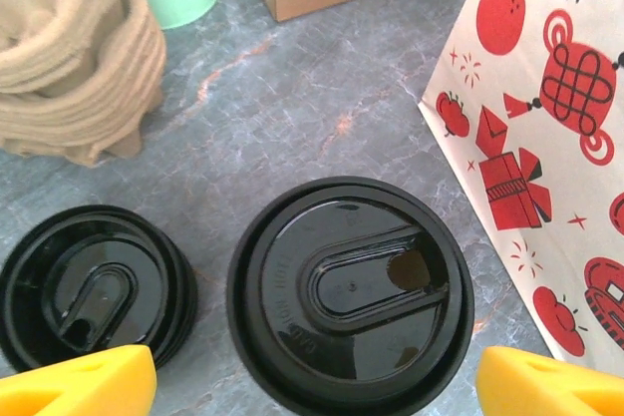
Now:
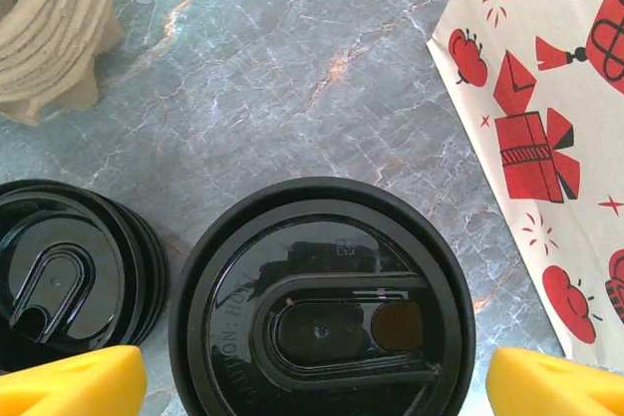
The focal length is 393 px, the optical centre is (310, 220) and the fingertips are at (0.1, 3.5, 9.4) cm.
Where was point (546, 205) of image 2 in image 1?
[528, 231]
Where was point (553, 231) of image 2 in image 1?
[537, 255]
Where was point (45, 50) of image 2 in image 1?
[113, 105]
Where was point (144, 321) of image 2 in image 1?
[178, 332]
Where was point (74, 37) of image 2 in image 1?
[134, 95]
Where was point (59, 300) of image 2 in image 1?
[105, 312]
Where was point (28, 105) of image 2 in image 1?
[90, 149]
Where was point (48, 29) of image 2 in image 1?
[118, 88]
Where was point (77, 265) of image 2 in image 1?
[123, 281]
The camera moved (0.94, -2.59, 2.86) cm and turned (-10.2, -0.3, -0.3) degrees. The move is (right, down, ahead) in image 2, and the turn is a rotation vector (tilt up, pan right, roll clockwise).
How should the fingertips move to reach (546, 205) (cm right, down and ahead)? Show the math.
In image 1: (528, 231)
Lens distortion: small
Without the rotation = (528, 231) rotated by (10.2, 0.3, 0.3) degrees = (533, 162)
Parallax in y = 162 - 205 = -43 px
Pixels from centre = 162 - 220 = -58 px
Depth = (focal length * move down - pixels from centre * move ahead) / parallax = (393 * (-2.59) - (-58) * 2.86) / (-43) = (-1017.87 - (-165.88)) / (-43) = -851.99 / (-43) = 19.8 cm
Right of the camera ≈ 12.0 cm
Down from the camera ≈ -0.8 cm
From the fingertips = (right, down, depth) - fingertips = (12.0, -0.8, 19.8) - (0.1, 3.5, 9.4) = (11.9, -4.3, 10.4) cm
Between the fingers? no
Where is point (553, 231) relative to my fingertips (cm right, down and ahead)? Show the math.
In image 1: (537, 255)
Lens distortion: small
Without the rotation = (537, 255) rotated by (10.2, 0.3, 0.3) degrees = (540, 186)
Parallax in y = 186 - 231 = -45 px
Pixels from centre = 186 - 220 = -34 px
Depth = (focal length * move down - pixels from centre * move ahead) / parallax = (393 * (-2.59) - (-34) * 2.86) / (-45) = (-1017.87 - (-97.24)) / (-45) = -920.63 / (-45) = 20.5 cm
Right of the camera = (x - centre x) * depth / focal length = (553 - 310) * 20.5 / 393 = 12.7 cm
Down from the camera = (y - centre y) * depth / focal length = (231 - 220) * 20.5 / 393 = 0.6 cm
From the fingertips = (right, down, depth) - fingertips = (12.7, 0.6, 20.5) - (0.1, 3.5, 9.4) = (12.6, -2.9, 11.1) cm
Between the fingers? no
